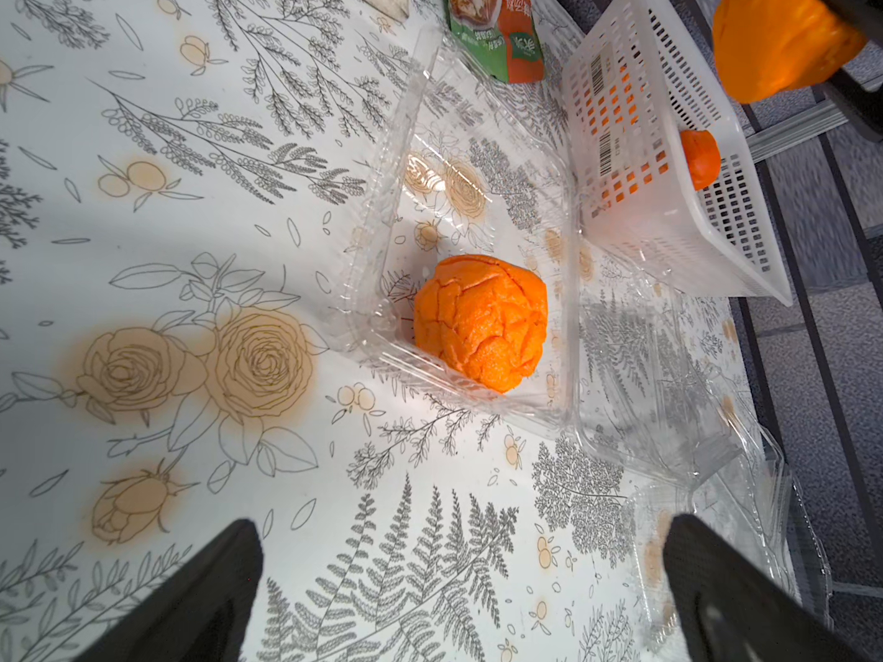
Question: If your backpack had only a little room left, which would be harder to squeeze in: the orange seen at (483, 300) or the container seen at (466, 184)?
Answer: the container

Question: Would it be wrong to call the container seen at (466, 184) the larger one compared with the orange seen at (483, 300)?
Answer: no

